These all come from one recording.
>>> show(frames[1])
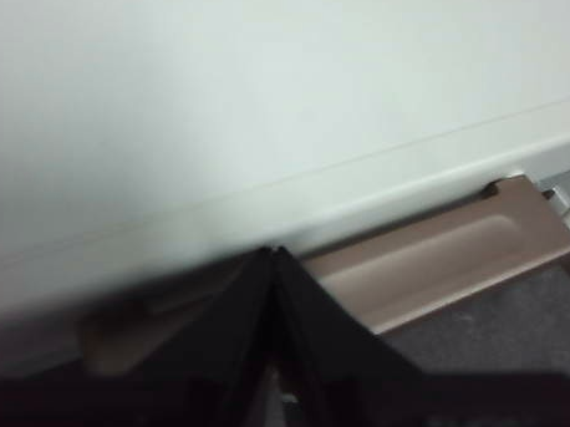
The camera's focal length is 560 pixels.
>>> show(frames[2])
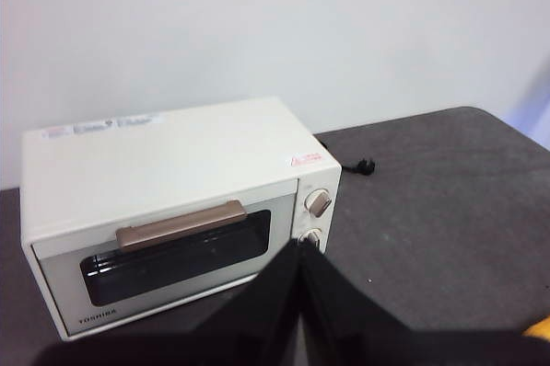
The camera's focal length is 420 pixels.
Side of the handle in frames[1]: right.
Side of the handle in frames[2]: left.
